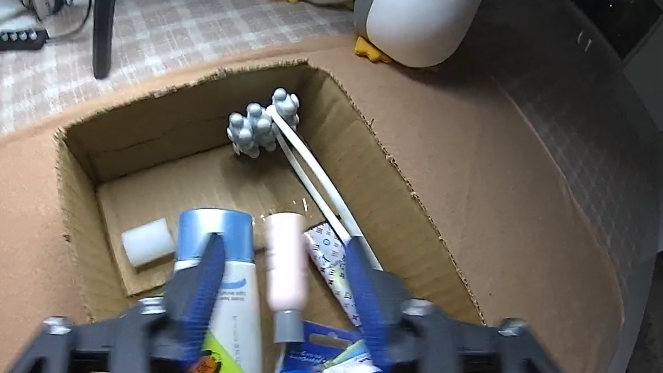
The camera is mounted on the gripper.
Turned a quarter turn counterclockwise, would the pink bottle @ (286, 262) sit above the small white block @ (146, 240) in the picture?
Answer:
Yes.
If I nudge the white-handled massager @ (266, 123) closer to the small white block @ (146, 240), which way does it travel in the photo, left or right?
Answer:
Left.
